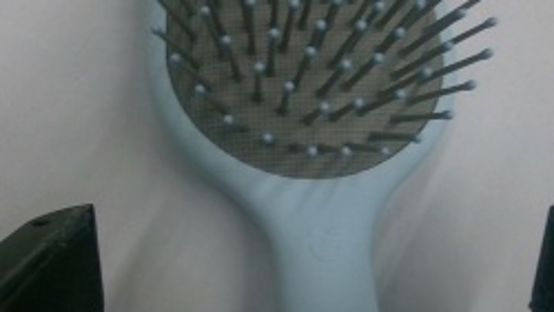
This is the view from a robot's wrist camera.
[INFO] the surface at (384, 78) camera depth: 0.100 metres
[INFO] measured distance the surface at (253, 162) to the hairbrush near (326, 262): 0.025 metres
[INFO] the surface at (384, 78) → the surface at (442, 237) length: 0.046 metres
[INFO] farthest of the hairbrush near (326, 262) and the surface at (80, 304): the hairbrush near (326, 262)
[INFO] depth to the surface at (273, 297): 0.111 metres
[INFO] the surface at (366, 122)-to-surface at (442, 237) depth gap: 0.020 metres
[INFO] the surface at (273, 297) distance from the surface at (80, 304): 0.047 metres
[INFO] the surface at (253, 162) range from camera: 0.098 metres
